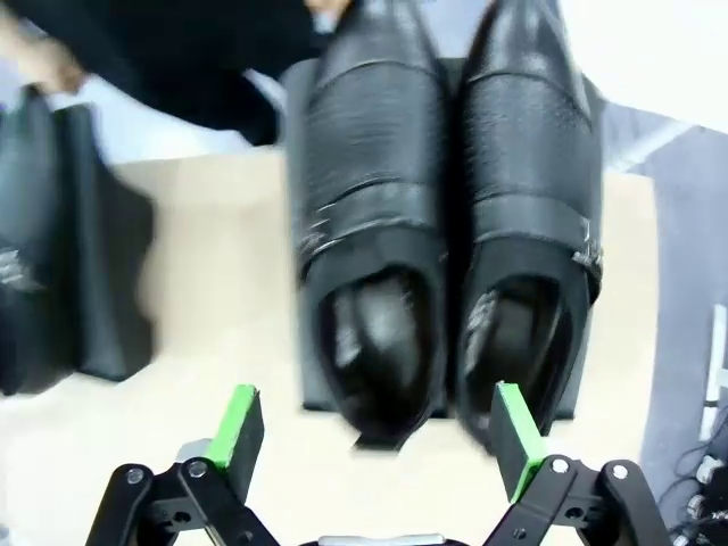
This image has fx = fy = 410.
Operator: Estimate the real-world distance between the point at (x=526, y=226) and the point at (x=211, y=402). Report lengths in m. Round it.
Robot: 0.33 m
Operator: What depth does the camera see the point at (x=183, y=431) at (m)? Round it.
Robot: 0.37 m
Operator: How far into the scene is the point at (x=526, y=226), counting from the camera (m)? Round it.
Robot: 0.17 m
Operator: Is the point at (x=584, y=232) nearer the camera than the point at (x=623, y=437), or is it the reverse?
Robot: The point at (x=584, y=232)
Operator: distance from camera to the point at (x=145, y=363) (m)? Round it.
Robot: 0.36 m
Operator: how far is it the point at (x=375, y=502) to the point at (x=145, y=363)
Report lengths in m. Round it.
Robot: 0.26 m
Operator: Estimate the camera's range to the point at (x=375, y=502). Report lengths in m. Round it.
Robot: 0.35 m
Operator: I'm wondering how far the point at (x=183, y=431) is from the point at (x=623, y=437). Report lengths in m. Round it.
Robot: 0.43 m
